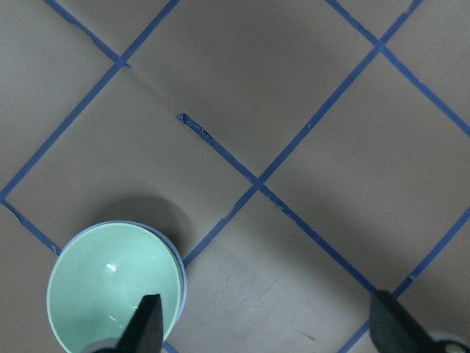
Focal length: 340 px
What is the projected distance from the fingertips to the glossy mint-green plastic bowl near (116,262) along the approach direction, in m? 0.266 meters
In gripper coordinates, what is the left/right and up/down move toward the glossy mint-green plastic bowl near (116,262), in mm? left: 166 millimeters, down: 80 millimeters
